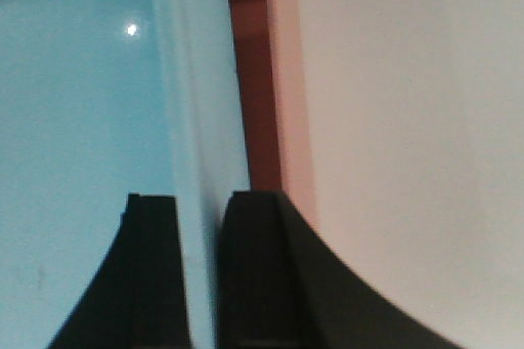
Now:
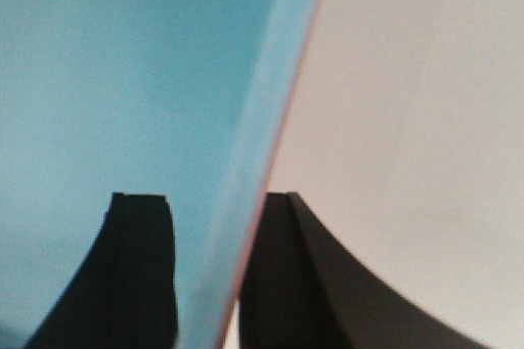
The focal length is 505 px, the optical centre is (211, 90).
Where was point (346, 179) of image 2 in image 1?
[388, 215]
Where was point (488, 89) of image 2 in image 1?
[464, 122]
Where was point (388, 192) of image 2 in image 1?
[422, 217]
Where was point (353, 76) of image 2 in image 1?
[366, 140]
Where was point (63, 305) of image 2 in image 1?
on the gripper
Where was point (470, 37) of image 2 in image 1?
[436, 90]
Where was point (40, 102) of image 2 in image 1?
hidden
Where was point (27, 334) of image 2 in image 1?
out of view
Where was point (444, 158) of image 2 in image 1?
[453, 180]
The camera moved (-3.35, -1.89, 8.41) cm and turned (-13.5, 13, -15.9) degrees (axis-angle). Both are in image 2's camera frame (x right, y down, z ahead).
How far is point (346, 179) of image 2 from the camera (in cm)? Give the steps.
Same point in image 1: (388, 215)
Lens distortion: small
Corrected for the turn = (388, 215) rotated by (13.5, -13, 15.9) degrees = (242, 117)
Disparity in x = 242 - 346 = -104 px
Pixels from centre = 242 - 211 = 31 px
Depth = (focal length * move right - pixels from centre * move ahead) / disparity = (505 * (-3.35) - 31 * 8.41) / (-104) = (-1691.75 - 260.71) / (-104) = -1952.46 / (-104) = 18.8 cm
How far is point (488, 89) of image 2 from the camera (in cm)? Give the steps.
Same point in image 1: (464, 122)
Lens distortion: small
Corrected for the turn = (464, 122) rotated by (13.5, -13, 15.9) degrees = (333, 53)
Disparity in x = 333 - 488 = -155 px
Pixels from centre = 333 - 211 = 122 px
Depth = (focal length * move right - pixels from centre * move ahead) / disparity = (505 * (-3.35) - 122 * 8.41) / (-155) = (-1691.75 - 1026.02) / (-155) = -2717.77 / (-155) = 17.5 cm
